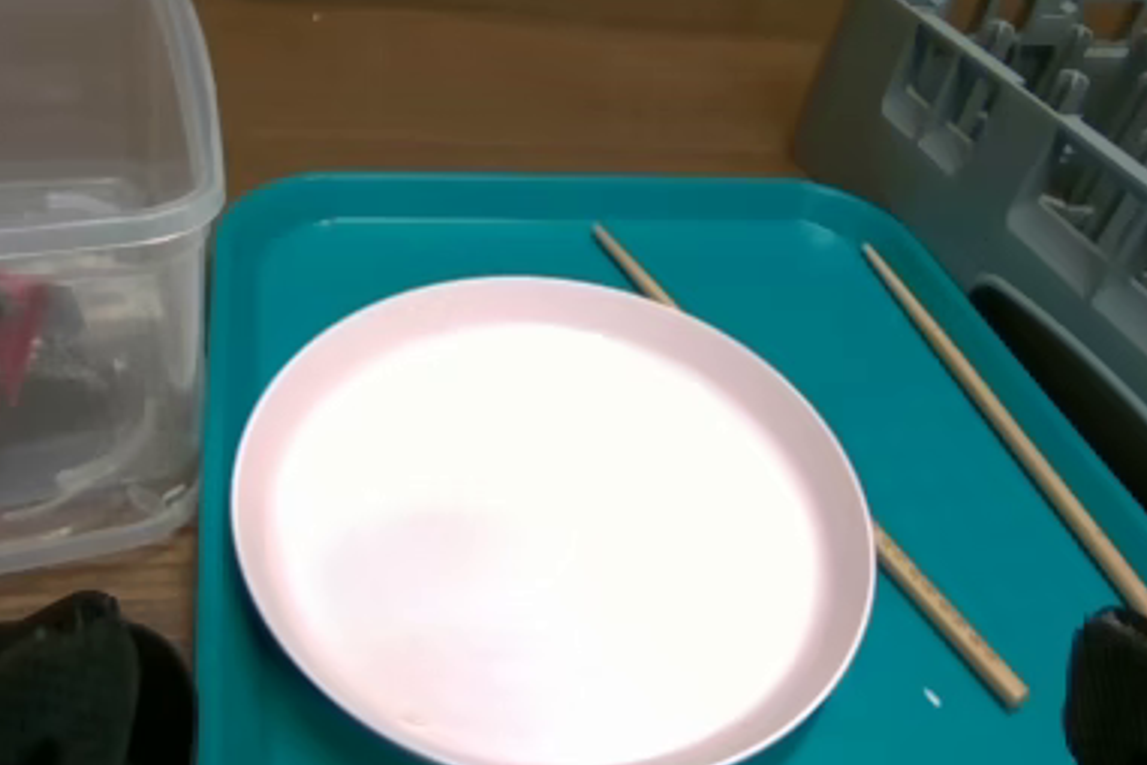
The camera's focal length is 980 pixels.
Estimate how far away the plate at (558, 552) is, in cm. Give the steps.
Physical size ≈ 17.9 cm
Edge pixels: (252, 422), (852, 647)
Size in the image = sqrt((852 - 252)^2 + (647 - 422)^2) = 641 px
Distance from the camera = focal length * physical size / size in the image = 980 * 17.9 / 641 = 27.4 cm
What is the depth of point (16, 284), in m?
0.212
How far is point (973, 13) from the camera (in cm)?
51.5
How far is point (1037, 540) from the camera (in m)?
0.331
